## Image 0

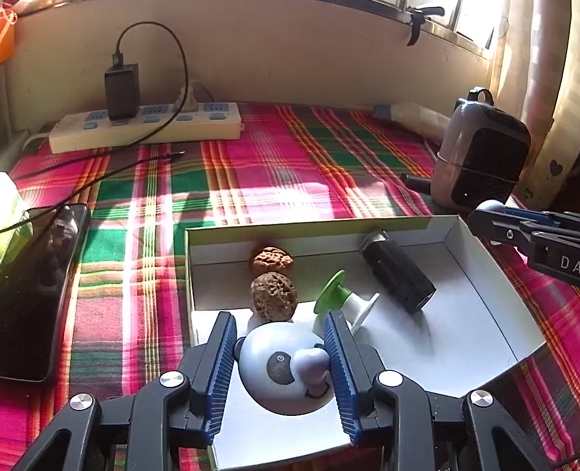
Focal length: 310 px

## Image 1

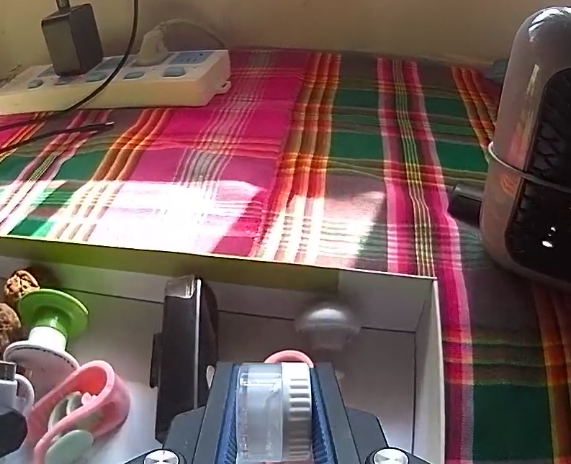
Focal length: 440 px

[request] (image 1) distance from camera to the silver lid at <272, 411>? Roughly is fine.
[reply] About 101 mm.
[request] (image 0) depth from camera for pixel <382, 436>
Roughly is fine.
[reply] About 64 mm.
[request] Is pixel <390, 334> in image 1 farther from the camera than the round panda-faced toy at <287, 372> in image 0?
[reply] Yes.
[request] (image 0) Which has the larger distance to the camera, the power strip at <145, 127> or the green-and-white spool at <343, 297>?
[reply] The power strip.
